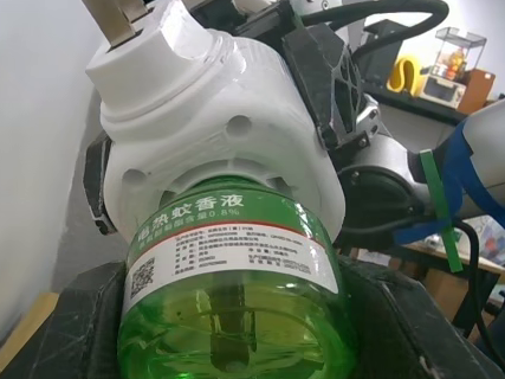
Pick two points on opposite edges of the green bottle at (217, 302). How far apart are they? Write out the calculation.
Real span ≈ 3.7 cm
Opposite edges: (121, 323), (339, 276)
Span in the image = √((339 - 121)² + (323 - 276)²) = 223 px
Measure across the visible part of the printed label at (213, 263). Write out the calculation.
Real span ≈ 3.4 cm
Opposite edges: (129, 271), (327, 253)
Span in the image = √((327 - 129)² + (271 - 253)²) = 199 px
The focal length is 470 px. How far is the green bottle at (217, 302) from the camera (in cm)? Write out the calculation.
Depth = focal length · real span / span in the image = 470 · 3.7 / 223 = 7.8 cm
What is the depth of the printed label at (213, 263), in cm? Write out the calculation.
Depth = focal length · real span / span in the image = 470 · 3.4 / 199 = 8.0 cm
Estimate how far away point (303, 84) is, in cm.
11.2
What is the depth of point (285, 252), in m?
0.079
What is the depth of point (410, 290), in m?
0.073
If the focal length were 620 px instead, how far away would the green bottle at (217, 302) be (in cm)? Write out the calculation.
Depth = focal length · real span / span in the image = 620 · 3.7 / 223 = 10.3 cm
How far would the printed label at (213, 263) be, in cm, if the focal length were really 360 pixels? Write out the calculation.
Depth = focal length · real span / span in the image = 360 · 3.4 / 199 = 6.2 cm
